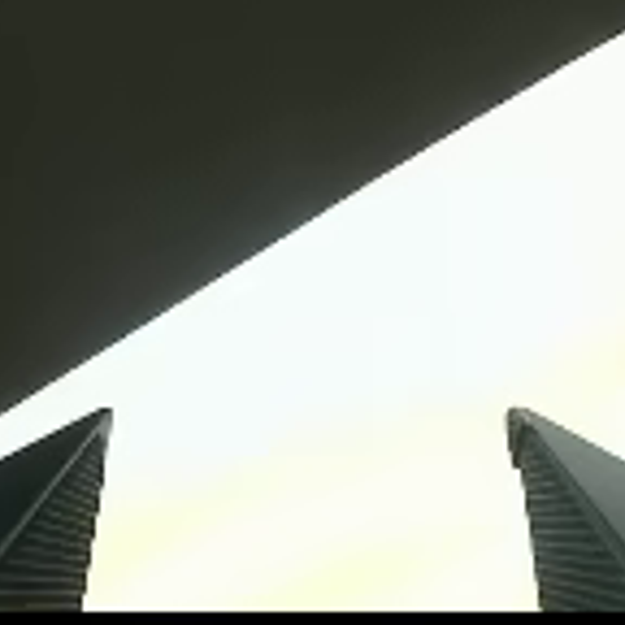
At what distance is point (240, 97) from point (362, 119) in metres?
0.04

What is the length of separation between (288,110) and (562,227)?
0.10 meters

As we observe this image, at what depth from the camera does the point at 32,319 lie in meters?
0.38

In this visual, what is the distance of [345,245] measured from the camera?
36.1 centimetres

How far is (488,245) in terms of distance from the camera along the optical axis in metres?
0.35

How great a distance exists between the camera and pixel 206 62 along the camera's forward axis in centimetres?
36.1

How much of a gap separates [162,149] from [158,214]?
2.3 centimetres

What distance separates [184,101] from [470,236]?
0.11m

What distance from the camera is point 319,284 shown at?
14.34 inches

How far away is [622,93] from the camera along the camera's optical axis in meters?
0.34

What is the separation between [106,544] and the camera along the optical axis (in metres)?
0.39

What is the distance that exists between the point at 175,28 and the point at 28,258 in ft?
0.33

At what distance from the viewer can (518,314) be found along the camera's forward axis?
356 millimetres

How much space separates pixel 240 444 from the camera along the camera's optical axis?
376mm

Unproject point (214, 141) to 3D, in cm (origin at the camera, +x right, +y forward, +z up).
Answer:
(-3.4, 36.4, 6.0)

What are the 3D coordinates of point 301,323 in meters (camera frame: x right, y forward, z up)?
(-0.004, 0.367, -0.004)

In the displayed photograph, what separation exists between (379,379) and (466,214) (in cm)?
6.5

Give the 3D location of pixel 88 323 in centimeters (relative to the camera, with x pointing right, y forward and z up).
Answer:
(-8.1, 38.0, -0.4)
